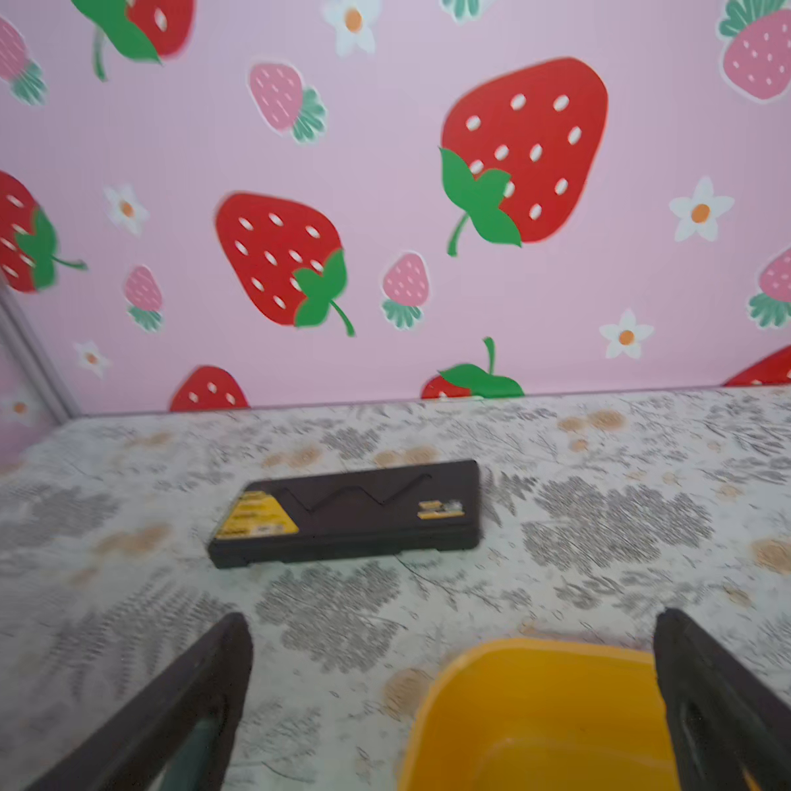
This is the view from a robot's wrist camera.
Q: Give the end-effector-frame move to the yellow plastic tray at (538, 712), all three parts. In cm, please.
A: right: 4.8cm, down: 17.3cm and forward: 7.9cm
Q: Which way is the yellow label at (257, 517), left or right of the gripper jaws?
A: left
Q: Report the distance the yellow label at (257, 517) lies ahead of the fingertips along the gripper's heading. In cm, please.
A: 25.9cm
